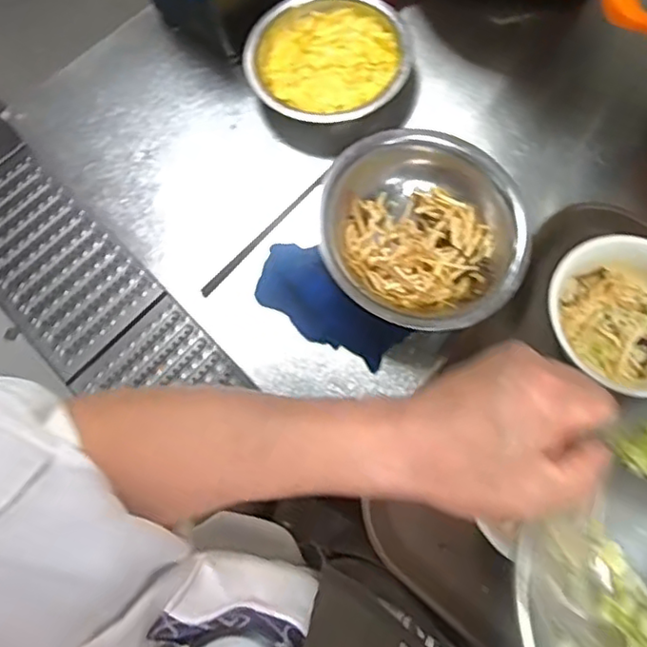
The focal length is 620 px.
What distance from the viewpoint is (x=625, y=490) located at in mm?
381

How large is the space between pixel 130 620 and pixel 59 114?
0.587 m

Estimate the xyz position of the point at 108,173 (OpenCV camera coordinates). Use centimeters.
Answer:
(-22.8, -16.7, 65.7)

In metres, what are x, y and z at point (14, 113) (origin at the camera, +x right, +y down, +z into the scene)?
(-0.351, -0.246, 0.695)

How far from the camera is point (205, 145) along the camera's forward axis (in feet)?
2.161

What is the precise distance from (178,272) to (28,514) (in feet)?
1.250

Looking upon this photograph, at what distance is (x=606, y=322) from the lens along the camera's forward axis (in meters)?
0.525

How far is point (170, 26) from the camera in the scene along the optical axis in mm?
715

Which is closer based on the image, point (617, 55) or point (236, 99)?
point (236, 99)

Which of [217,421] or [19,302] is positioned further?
[19,302]

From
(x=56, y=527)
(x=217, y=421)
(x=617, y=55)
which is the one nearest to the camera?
(x=56, y=527)

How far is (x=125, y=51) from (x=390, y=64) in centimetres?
31.9

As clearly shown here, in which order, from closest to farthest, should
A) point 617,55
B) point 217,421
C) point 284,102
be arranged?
point 217,421 < point 284,102 < point 617,55

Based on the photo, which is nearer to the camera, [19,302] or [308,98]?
[308,98]

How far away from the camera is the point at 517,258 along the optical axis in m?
0.546

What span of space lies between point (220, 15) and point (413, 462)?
0.556 metres

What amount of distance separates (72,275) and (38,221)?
19.0 centimetres

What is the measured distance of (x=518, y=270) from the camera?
547mm

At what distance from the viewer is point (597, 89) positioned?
0.794m

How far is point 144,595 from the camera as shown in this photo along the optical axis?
27.9 centimetres

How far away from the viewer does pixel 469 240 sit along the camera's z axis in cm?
57.7

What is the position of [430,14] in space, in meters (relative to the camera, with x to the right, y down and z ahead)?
(0.131, -0.380, 0.691)

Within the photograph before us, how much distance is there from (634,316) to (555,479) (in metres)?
0.309
